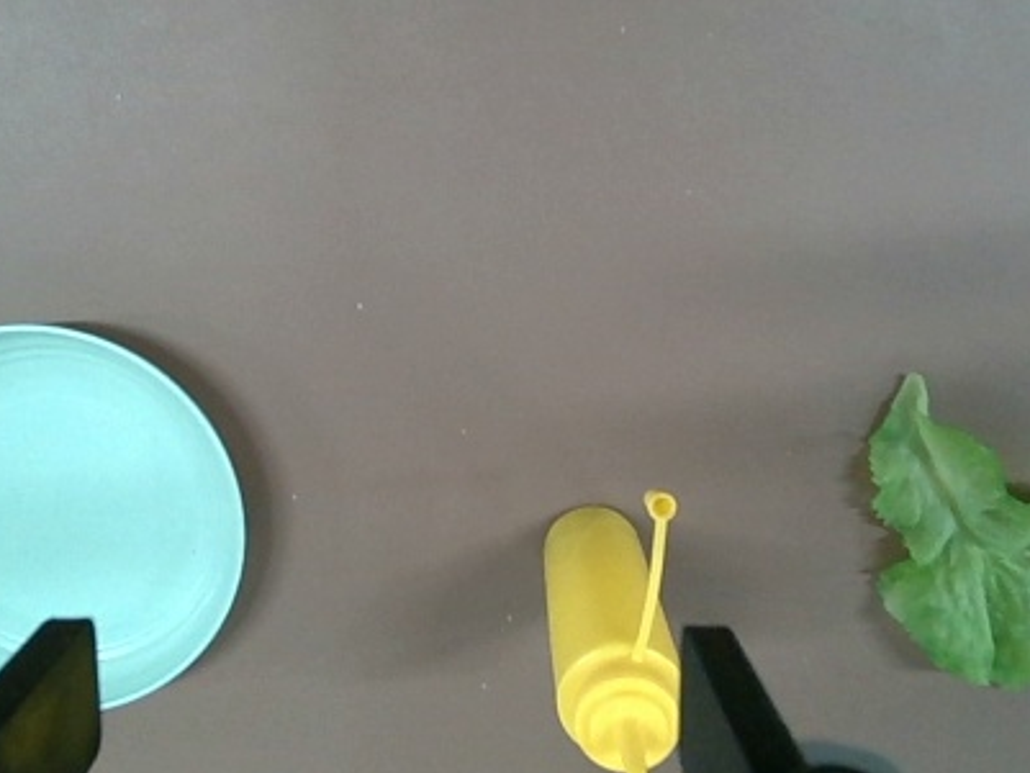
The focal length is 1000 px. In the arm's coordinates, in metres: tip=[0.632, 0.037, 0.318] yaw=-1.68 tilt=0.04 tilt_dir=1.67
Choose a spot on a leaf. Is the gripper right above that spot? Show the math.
Leaf: pixel (1008, 584)
Spot straight below the gripper: (461, 328)
Error right in the image ≈ 0.263 m
Error up in the image ≈ -0.126 m
Image right, in the arm's axes = (cos(yaw), sin(yaw)) = (cos(-1.68), sin(-1.68)) = (-0.109, -0.994)
Image up, in the arm's axes = (-sin(yaw), cos(yaw)) = (0.994, -0.109)
Move = error right × image right + error up × image up = 0.263 × (-0.109, -0.994) + (-0.126) × (0.994, -0.109) = (-0.154, -0.248) m
Target = tip + move = (0.632, 0.037) + (-0.154, -0.248) = (0.478, -0.211) m
Distance to move = √((-0.154)² + (-0.248)²) = 0.292 m
Lined up (within 0.02 m)? 0.292 ≥ 0.02, so no
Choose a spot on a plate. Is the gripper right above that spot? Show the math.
Plate: pixel (32, 476)
Spot straight below the gripper: (461, 328)
Error right in the image ≈ -0.213 m
Error up in the image ≈ -0.073 m
Image right, in the arm's axes = (cos(yaw), sin(yaw)) = (cos(-1.68), sin(-1.68)) = (-0.109, -0.994)
Image up, in the arm's axes = (-sin(yaw), cos(yaw)) = (0.994, -0.109)
Move = error right × image right + error up × image up = -0.213 × (-0.109, -0.994) + (-0.073) × (0.994, -0.109) = (-0.049, 0.220) m
Target = tip + move = (0.632, 0.037) + (-0.049, 0.220) = (0.583, 0.257) m
Distance to move = √((-0.049)² + 0.220²) = 0.225 m
Lined up (within 0.02 m)? 0.225 ≥ 0.02, so no
